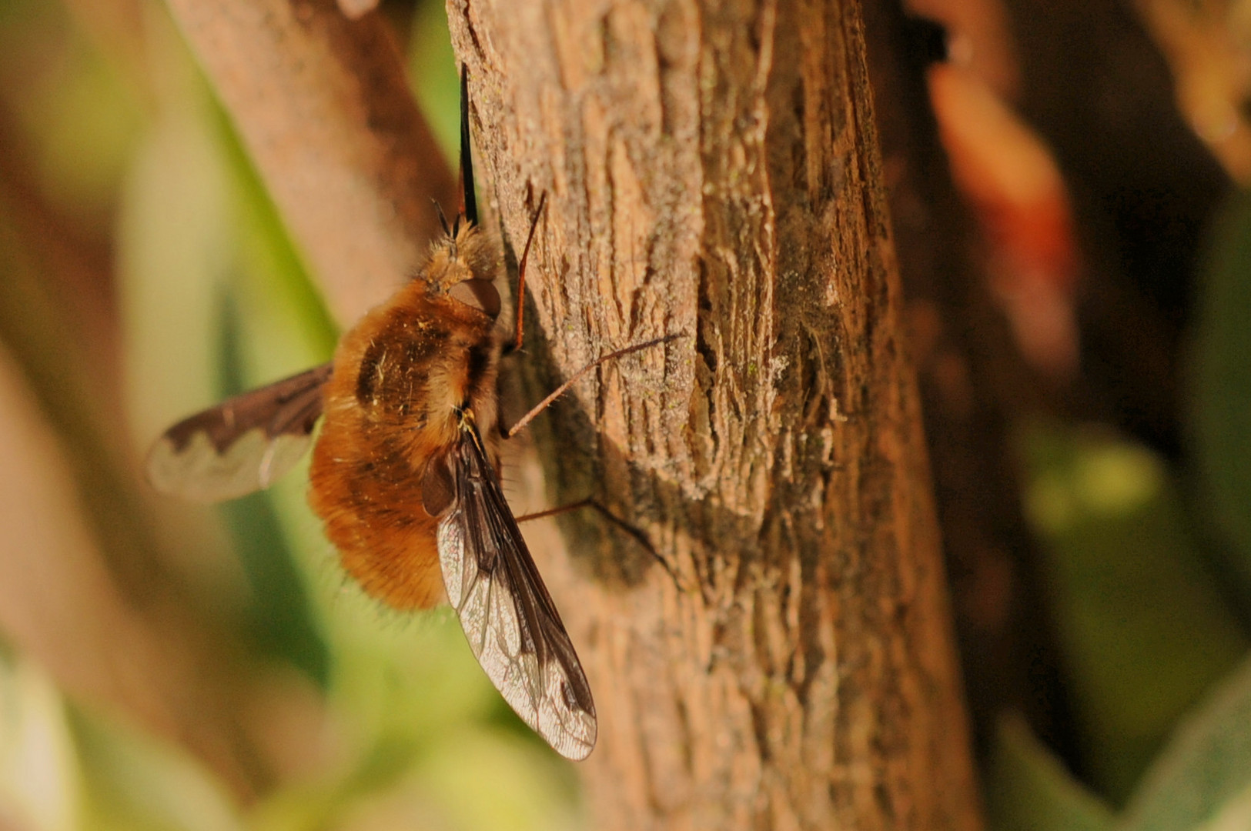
Q1. How wide is the bee fly from the gripper's point of view in cm? Digits only.
A1. 1.5

Q2. What's the camera's distance to the bee fly in cm? Digits only.
A2. 5.1

